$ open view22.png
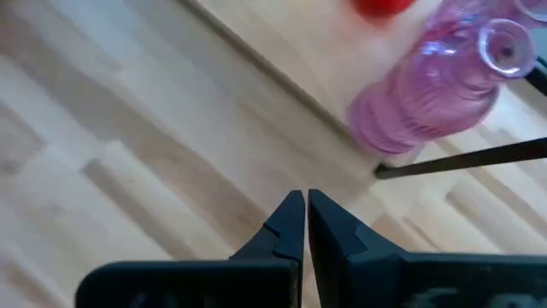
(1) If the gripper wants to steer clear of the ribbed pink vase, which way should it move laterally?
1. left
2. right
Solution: 1
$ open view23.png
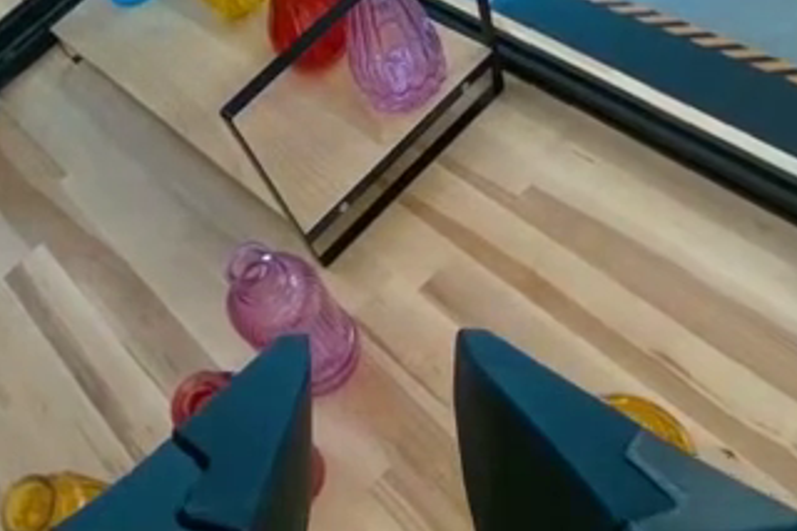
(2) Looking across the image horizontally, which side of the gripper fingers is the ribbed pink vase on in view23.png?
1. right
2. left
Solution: 2
